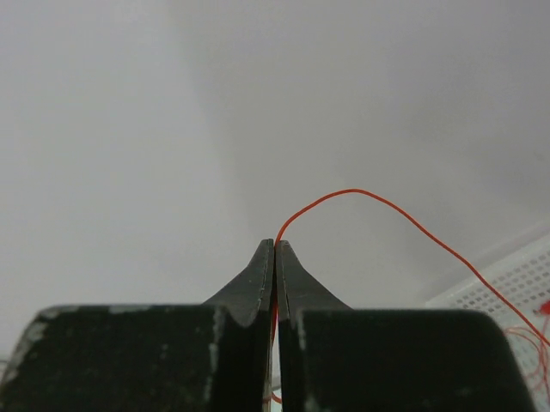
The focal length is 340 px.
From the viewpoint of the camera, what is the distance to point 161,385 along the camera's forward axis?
0.029 metres

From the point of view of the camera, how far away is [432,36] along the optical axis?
0.259m

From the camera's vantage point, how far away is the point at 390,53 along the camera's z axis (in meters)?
0.269

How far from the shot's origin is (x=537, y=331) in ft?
1.471

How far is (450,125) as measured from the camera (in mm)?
315

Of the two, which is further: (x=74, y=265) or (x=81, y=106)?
(x=74, y=265)

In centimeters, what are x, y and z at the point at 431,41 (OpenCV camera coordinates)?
(12.0, -13.1, 26.1)

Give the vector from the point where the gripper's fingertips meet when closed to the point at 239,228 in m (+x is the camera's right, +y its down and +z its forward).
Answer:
(-0.049, 0.009, 0.276)

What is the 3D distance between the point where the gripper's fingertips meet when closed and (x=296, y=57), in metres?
0.186

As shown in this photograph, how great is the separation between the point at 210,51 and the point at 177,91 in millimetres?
48

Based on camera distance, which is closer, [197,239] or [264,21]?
[264,21]

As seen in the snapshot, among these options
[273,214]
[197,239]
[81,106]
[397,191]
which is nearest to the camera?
[81,106]

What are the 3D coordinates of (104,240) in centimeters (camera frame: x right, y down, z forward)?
(-23.3, 4.4, 44.6)

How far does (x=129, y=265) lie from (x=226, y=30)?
0.366 m

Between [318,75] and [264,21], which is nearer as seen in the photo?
[264,21]

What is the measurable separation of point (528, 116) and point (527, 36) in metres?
0.078

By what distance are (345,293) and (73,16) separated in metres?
0.477

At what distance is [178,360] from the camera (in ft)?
0.100

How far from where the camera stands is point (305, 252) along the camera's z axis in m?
0.460

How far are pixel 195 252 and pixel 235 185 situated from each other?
142 mm

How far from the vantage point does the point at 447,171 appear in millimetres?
355

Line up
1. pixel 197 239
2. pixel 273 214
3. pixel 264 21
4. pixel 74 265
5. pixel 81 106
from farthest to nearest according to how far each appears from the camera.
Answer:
1. pixel 74 265
2. pixel 197 239
3. pixel 273 214
4. pixel 81 106
5. pixel 264 21

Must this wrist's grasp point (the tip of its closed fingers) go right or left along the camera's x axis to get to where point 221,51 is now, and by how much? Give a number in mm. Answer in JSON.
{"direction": "left", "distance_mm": 45}

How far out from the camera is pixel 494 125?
1.030ft

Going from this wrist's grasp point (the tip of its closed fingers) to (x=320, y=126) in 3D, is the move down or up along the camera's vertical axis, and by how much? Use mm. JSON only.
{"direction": "up", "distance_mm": 94}

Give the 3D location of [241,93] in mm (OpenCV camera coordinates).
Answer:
(-32, -101, 296)

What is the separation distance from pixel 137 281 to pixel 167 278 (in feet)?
0.162
